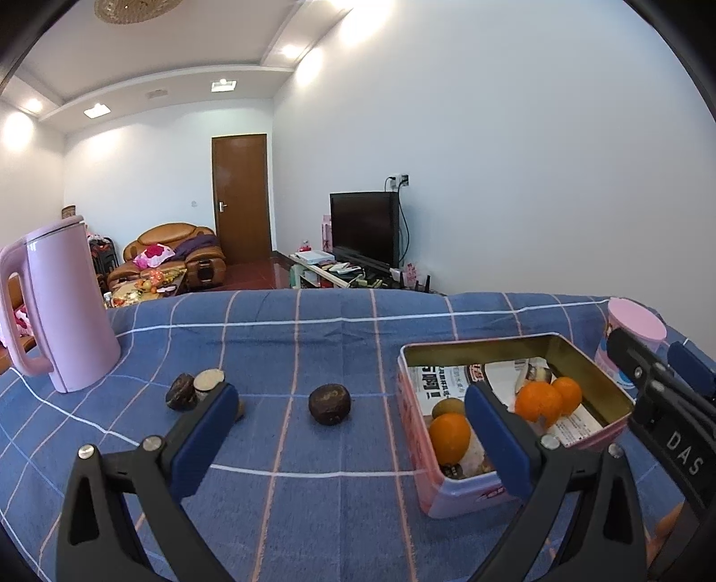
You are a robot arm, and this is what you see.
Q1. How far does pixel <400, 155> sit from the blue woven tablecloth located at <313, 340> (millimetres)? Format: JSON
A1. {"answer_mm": 1588}

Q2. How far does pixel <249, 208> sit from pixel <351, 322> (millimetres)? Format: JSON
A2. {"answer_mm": 4190}

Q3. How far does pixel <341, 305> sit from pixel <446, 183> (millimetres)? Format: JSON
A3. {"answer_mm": 1248}

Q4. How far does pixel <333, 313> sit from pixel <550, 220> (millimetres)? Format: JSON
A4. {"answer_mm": 1029}

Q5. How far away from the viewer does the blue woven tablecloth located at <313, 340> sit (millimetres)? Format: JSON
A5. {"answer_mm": 295}

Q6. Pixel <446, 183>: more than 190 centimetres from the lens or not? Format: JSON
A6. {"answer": false}

